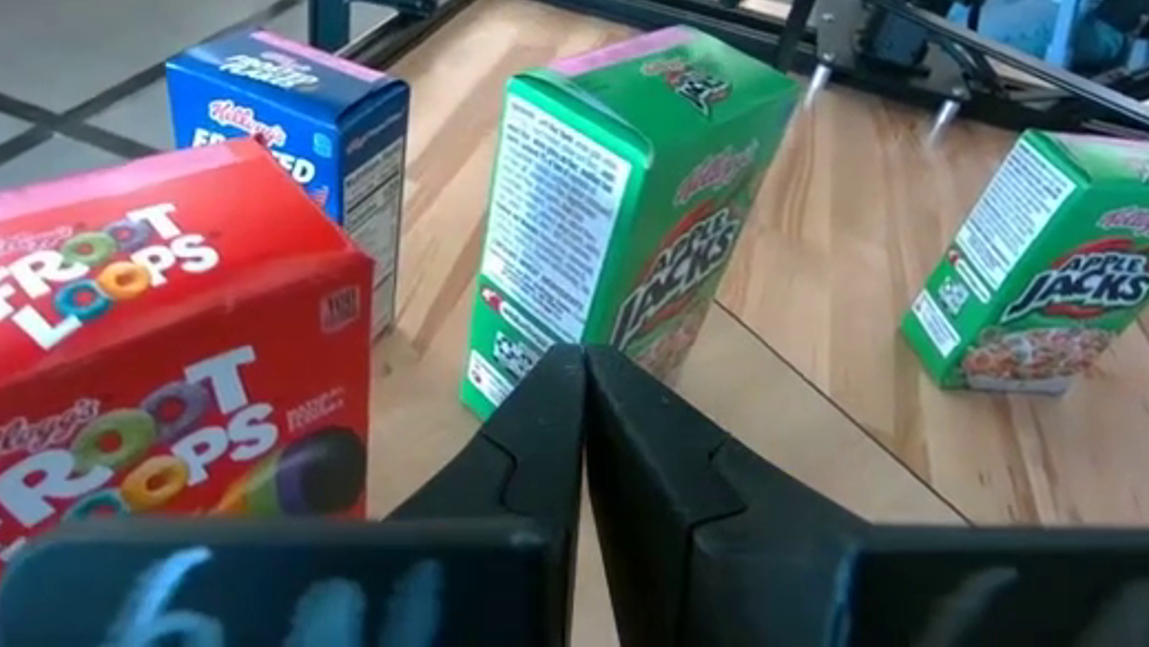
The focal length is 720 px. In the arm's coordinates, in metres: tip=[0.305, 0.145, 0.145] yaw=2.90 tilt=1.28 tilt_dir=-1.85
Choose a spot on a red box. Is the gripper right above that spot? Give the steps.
Red box: at (100, 382)
Where the gripper would land: below the image
Error right in the image ≈ -0.066 m
Error up in the image ≈ -0.013 m, ignoring height (the point only appears above the landing spot because of the viewpoint)
Image right, in the arm's axes = (cos(yaw), sin(yaw)) = (cos(2.90), sin(2.90)) = (-0.971, 0.239)
Image up, in the arm's axes = (-sin(yaw), cos(yaw)) = (-0.239, -0.971)
Move = error right × image right + error up × image up = -0.066 × (-0.971, 0.239) + (-0.013) × (-0.239, -0.971) = (0.067, -0.003) m
Target = tip + move = (0.305, 0.145) + (0.067, -0.003) = (0.372, 0.142) m
Length of the move = √(0.067² + (-0.003)²) = 0.067 m
Lined up (within 0.02 m)? 0.067 ≥ 0.02, so no
